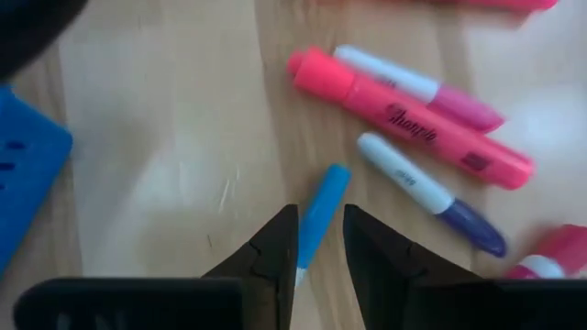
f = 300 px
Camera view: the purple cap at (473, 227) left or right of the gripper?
Right.
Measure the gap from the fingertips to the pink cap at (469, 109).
About 3.5 inches.
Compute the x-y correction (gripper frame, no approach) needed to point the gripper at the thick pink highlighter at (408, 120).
1.6 inches to the right / 1.2 inches up.
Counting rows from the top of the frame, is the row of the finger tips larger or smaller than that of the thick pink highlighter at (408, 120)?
Larger.
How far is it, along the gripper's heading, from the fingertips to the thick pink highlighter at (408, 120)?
About 1.4 inches.
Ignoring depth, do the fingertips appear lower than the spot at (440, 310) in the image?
No.
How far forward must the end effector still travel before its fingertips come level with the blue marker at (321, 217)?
About 0.7 inches.
